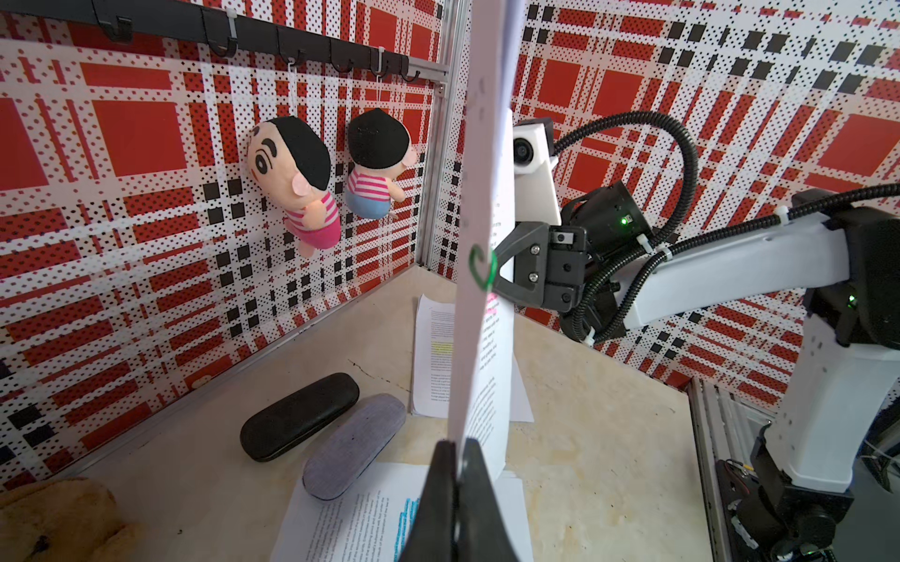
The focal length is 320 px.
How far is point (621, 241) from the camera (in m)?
0.311
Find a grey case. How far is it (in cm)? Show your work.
Position in the image: (361, 438)
Opposite edges: (335, 430), (371, 461)
Span in pixels = sqrt((371 - 335)**2 + (461 - 430)**2) = 48 px
Real span ~ 6.2 cm
Depth = focal length * real span / span in pixels = 320 * 6.2 / 48 = 41.3 cm
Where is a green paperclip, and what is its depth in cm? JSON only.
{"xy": [485, 284], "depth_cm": 6.7}
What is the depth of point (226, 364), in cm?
55.1
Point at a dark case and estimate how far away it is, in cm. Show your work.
Position in the image: (286, 424)
Opposite edges: (288, 396), (311, 435)
Span in pixels = sqrt((311 - 288)**2 + (435 - 396)**2) = 45 px
Real span ~ 6.3 cm
Depth = focal length * real span / span in pixels = 320 * 6.3 / 45 = 44.8 cm
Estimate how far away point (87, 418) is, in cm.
40.5
